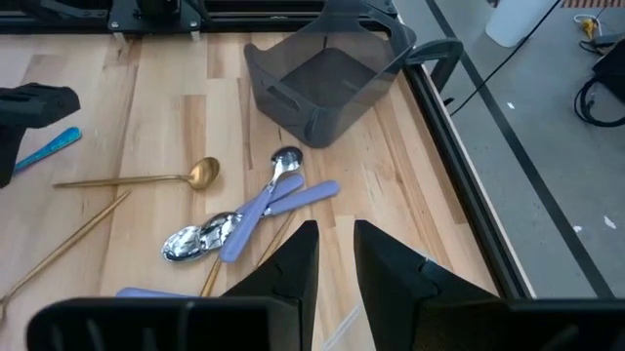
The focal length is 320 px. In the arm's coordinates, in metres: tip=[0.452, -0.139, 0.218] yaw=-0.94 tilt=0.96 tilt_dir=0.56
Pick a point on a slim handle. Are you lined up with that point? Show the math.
Slim handle: pixel (232, 248)
Where the gripper would land, going straight down: (299, 330)
Gap right in the picture: about -0.065 m
Gap up in the picture: about 0.066 m
Picture right, in the arm's axes = (cos(yaw), sin(yaw)) = (cos(-0.94), sin(-0.94)) = (0.590, -0.808)
Picture up, in the arm's axes = (-sin(yaw), cos(yaw)) = (0.808, 0.590)
Move = gap right * picture right + gap up * picture up = -0.065 * (0.590, -0.808) + 0.066 * (0.808, 0.590) = (0.015, 0.091) m
New position = tip + move = (0.452, -0.139) + (0.015, 0.091) = (0.467, -0.048) m
Distance to move = sqrt(0.015^2 + 0.091^2) = 0.092 m
Lined up (within 0.02 m)? 0.092 >= 0.02, so no
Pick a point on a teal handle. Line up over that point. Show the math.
Teal handle: pixel (70, 136)
Where the gripper would land, going straight down: (299, 330)
Gap right in the picture: about -0.272 m
Gap up in the picture: about 0.200 m
Picture right, in the arm's axes = (cos(yaw), sin(yaw)) = (cos(-0.94), sin(-0.94)) = (0.590, -0.808)
Picture up, in the arm's axes = (-sin(yaw), cos(yaw)) = (0.808, 0.590)
Move = gap right * picture right + gap up * picture up = -0.272 * (0.590, -0.808) + 0.200 * (0.808, 0.590) = (0.001, 0.338) m
New position = tip + move = (0.452, -0.139) + (0.001, 0.338) = (0.453, 0.199) m
Distance to move = sqrt(0.001^2 + 0.338^2) = 0.338 m
Already lined up (within 0.02 m)? 0.338 >= 0.02, so no
